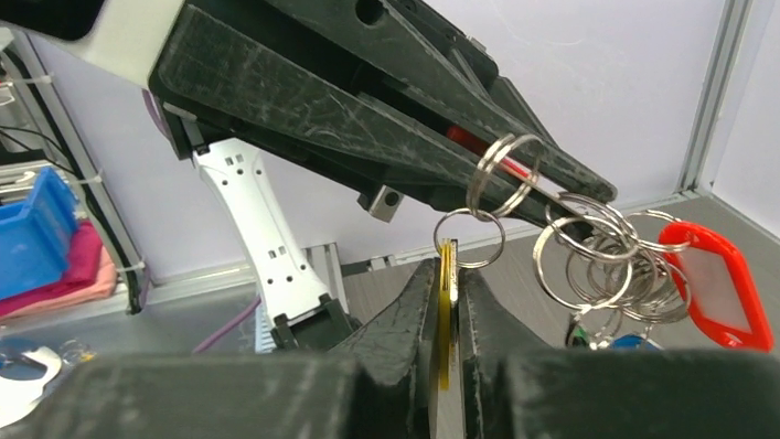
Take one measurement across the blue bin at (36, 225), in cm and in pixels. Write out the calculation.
Physical size ≈ 16.3 cm
Edge pixels: (36, 179), (36, 287)
Size in the image = 287 - 179 = 108 px
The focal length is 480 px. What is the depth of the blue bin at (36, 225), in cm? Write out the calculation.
Distance from the camera = focal length * physical size / size in the image = 480 * 16.3 / 108 = 72.4 cm
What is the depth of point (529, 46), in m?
0.74
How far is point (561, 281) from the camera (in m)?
0.73
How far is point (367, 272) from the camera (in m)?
0.78
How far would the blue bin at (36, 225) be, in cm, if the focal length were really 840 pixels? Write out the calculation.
Distance from the camera = focal length * physical size / size in the image = 840 * 16.3 / 108 = 126.8 cm
